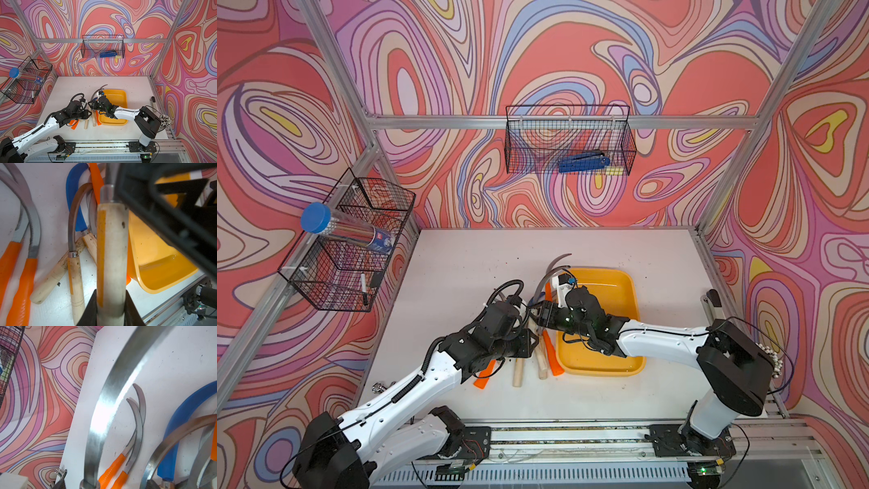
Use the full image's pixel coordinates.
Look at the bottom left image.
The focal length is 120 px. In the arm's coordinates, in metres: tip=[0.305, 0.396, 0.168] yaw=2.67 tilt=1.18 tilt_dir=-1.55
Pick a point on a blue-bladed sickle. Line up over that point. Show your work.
Blue-bladed sickle: at (183, 413)
Spot straight below the gripper: (107, 487)
Error right in the picture ≈ 0.031 m
Error up in the picture ≈ 0.100 m
Picture right, in the arm's axes = (cos(yaw), sin(yaw)) = (cos(2.67), sin(2.67)) = (-0.891, 0.454)
Picture up, in the arm's axes = (-sin(yaw), cos(yaw)) = (-0.454, -0.891)
Move = error right · picture right + error up · picture up = 0.031 · (-0.891, 0.454) + 0.100 · (-0.454, -0.891) = (-0.073, -0.075) m
Target = tip + move = (0.305, 0.396) + (-0.073, -0.075) = (0.232, 0.321) m
Distance to move = √((-0.073)² + (-0.075)²) = 0.105 m
Lined up to begin with (within 0.02 m)? 0.105 ≥ 0.02, so no
